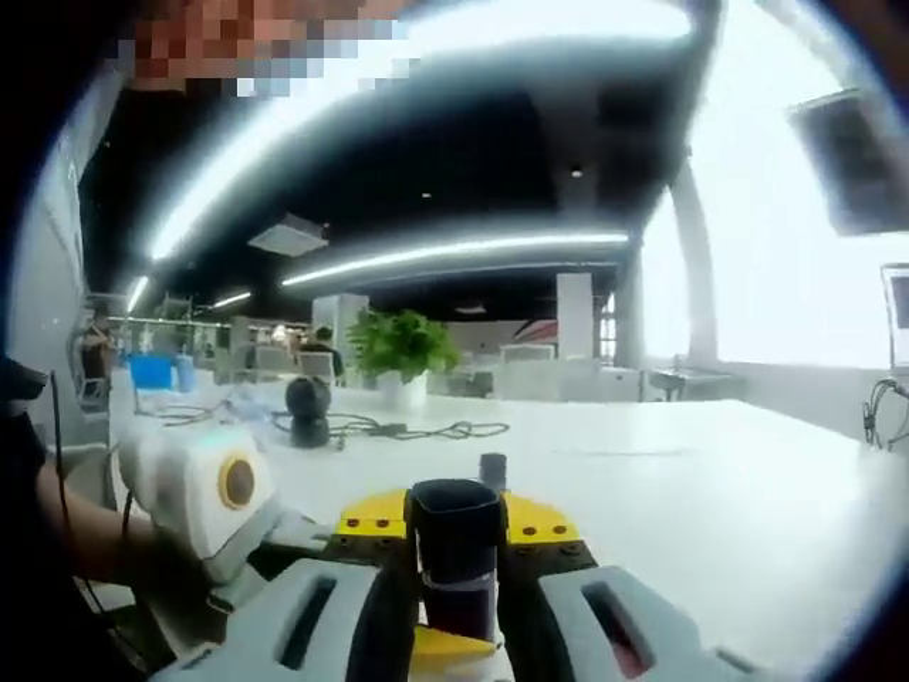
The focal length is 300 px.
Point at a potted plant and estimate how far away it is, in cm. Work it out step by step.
Location: (405, 347)
Edge pixels: (375, 378), (425, 318)
Size in the image = sqrt((425 - 375)^2 + (378 - 318)^2) = 78 px
Physical size ≈ 24.4 cm
Distance from the camera = focal length * physical size / size in the image = 300 * 24.4 / 78 = 93.8 cm
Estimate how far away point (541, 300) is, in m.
5.461
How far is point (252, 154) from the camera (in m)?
1.835
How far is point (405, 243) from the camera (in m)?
4.201
